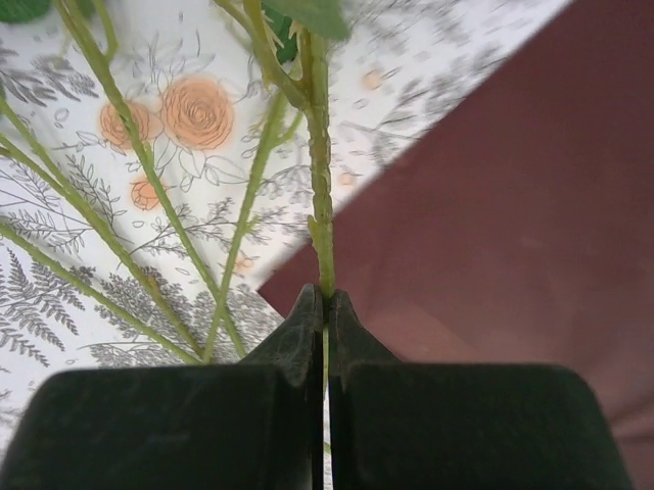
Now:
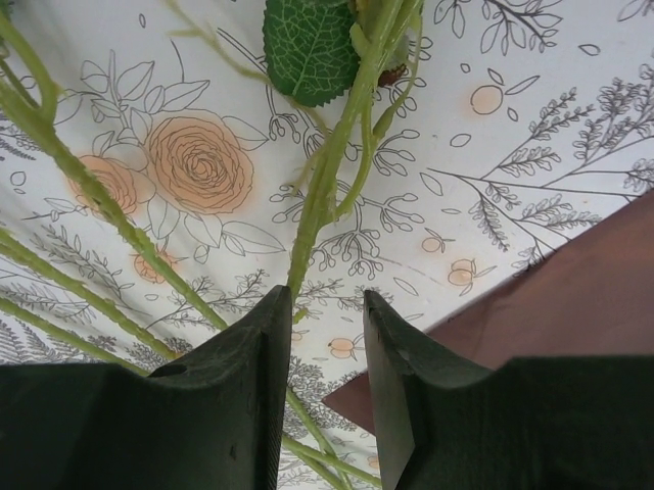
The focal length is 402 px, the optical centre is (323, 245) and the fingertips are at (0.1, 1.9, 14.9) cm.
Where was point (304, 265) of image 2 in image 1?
[255, 193]
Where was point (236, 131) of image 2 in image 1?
[227, 89]
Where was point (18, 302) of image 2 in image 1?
[18, 230]
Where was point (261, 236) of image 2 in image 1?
[232, 168]
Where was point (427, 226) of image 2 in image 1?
[344, 163]
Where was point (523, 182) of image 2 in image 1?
[399, 133]
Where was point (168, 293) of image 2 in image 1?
[152, 220]
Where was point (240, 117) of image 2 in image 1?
[231, 80]
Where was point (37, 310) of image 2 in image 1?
[32, 239]
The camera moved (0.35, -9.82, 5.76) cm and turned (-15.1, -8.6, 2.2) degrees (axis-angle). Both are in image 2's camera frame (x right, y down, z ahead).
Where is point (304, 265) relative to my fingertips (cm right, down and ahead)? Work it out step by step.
Match in image 1: (255, 193)
Lens distortion: small
Without the rotation = (255, 193) rotated by (15.1, 8.6, -2.2) degrees = (309, 82)
Disparity in y = 82 - 265 = -183 px
Pixels from centre = 82 - 245 = -163 px
Depth = (focal length × move down - pixels from centre × move ahead) / disparity = (402 × (-9.82) - (-163) × 5.76) / (-183) = (-3947.64 - (-938.88)) / (-183) = -3008.76 / (-183) = 16.4 cm
Right of the camera = (x - centre x) × depth / focal length = (304 - 323) × 16.4 / 402 = -0.8 cm
Down from the camera = (y - centre y) × depth / focal length = (265 - 245) × 16.4 / 402 = 0.8 cm
From the fingertips = (right, down, depth) - fingertips = (-0.8, 0.8, 16.4) - (0.1, 1.9, 14.9) = (-0.9, -1.1, 1.5) cm
Is that point where the fingertips would close? no
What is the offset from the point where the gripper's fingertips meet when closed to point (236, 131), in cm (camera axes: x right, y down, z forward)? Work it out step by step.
Match in image 1: (227, 89)
Lens distortion: small
Without the rotation = (227, 89) rotated by (15.1, 8.6, -2.2) degrees = (271, -40)
Disparity in y = -40 - 131 = -171 px
Pixels from centre = -40 - 245 = -285 px
Depth = (focal length × move down - pixels from centre × move ahead) / disparity = (402 × (-9.82) - (-285) × 5.76) / (-171) = (-3947.64 - (-1641.6)) / (-171) = -2306.04 / (-171) = 13.5 cm
Right of the camera = (x - centre x) × depth / focal length = (236 - 323) × 13.5 / 402 = -2.9 cm
Down from the camera = (y - centre y) × depth / focal length = (131 - 245) × 13.5 / 402 = -3.8 cm
From the fingertips = (right, down, depth) - fingertips = (-2.9, -3.8, 13.5) - (0.1, 1.9, 14.9) = (-3.0, -5.7, -1.4) cm
Is that point where the fingertips would close? no
